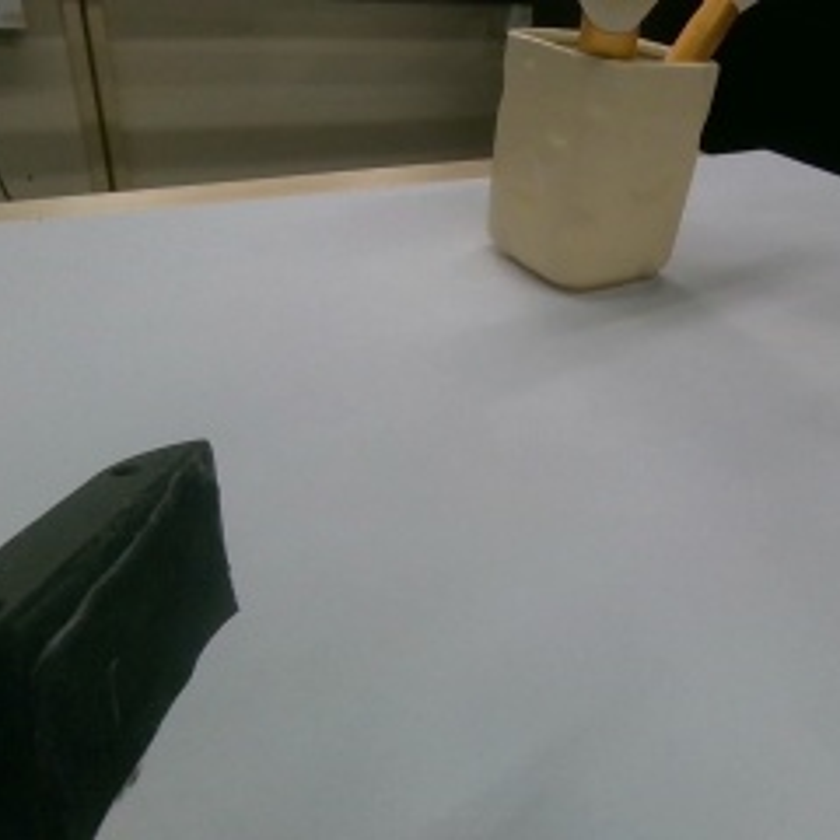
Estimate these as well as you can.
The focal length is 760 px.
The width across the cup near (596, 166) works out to 96 millimeters.
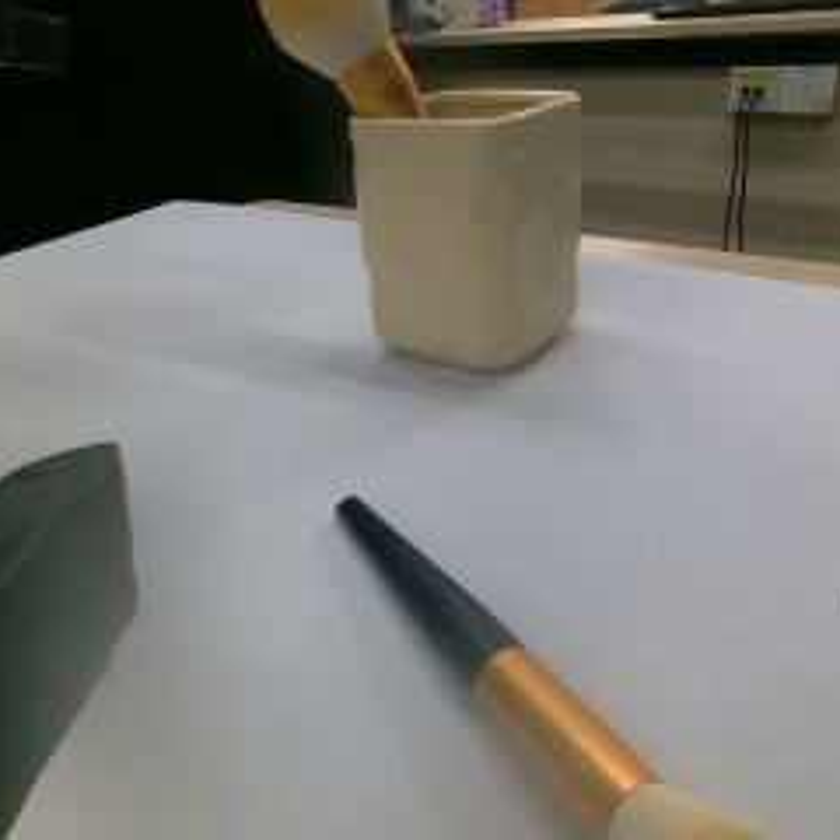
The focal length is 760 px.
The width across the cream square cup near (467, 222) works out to 96 millimeters.
